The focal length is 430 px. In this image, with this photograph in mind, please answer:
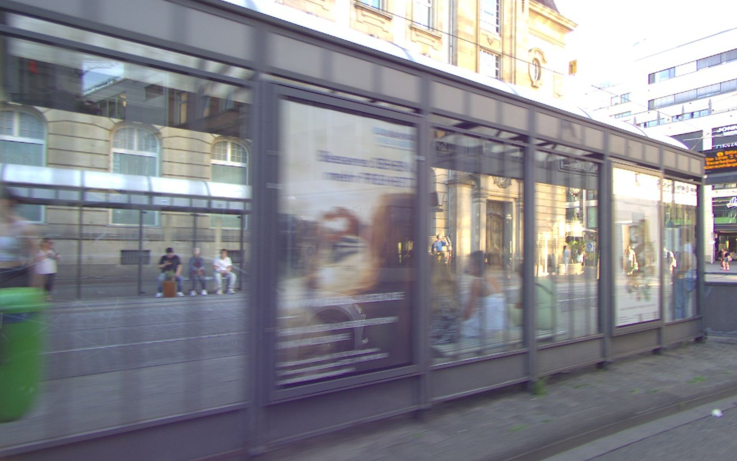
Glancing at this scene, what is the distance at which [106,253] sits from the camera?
1442cm

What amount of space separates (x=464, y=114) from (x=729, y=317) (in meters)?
5.11

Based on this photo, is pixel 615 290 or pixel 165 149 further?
pixel 165 149

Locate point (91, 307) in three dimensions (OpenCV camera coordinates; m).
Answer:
(-5.80, 1.56, 9.00)

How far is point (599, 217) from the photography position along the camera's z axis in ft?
15.5

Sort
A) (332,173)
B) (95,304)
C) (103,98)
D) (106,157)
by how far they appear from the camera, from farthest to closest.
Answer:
(106,157) → (95,304) → (103,98) → (332,173)

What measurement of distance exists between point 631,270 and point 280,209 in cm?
443

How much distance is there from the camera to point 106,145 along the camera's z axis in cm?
1488

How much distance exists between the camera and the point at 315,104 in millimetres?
2845

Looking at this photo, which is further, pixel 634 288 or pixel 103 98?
pixel 634 288

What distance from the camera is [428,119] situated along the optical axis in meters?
3.30

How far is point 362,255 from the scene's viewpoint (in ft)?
9.96

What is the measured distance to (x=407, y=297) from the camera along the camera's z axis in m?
3.19

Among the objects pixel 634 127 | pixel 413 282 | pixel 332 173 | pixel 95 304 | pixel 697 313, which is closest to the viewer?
pixel 332 173

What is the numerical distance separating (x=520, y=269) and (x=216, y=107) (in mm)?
3039

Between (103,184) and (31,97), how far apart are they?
300 inches

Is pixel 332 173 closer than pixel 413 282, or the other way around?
pixel 332 173

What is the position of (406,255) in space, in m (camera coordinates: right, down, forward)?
(0.27, 0.18, 3.19)

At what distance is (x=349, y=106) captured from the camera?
2884 millimetres

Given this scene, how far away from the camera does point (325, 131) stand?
2.89 m

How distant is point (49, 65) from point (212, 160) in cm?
1600

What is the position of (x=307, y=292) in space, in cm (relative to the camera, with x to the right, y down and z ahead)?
(-40, 38, 282)

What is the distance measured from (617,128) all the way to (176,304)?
9.19 m
